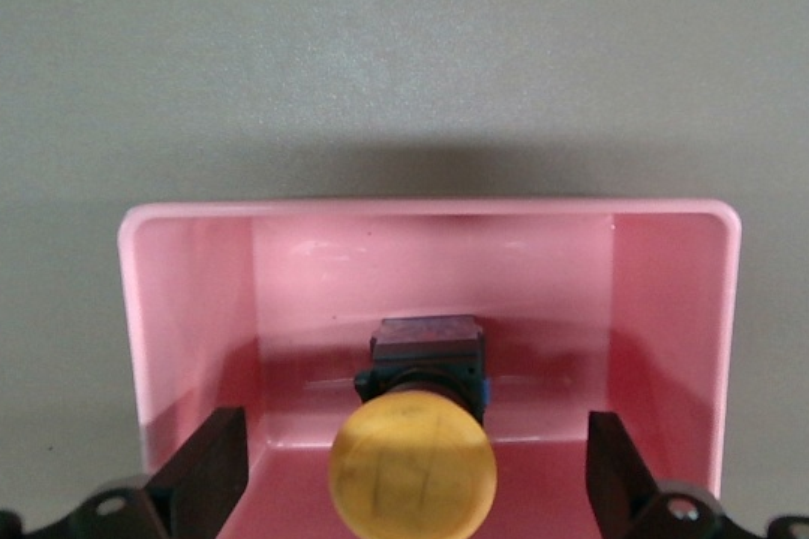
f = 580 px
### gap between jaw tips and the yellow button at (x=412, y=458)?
38 mm.

